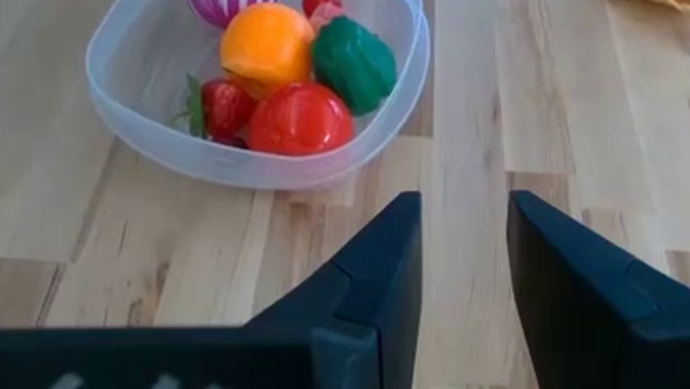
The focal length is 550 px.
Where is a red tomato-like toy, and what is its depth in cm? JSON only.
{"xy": [230, 104], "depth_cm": 29.3}
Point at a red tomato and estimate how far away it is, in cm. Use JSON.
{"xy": [303, 121], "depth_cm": 27.7}
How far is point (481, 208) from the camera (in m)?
0.309
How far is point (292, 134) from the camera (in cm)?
27.5
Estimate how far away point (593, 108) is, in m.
0.362
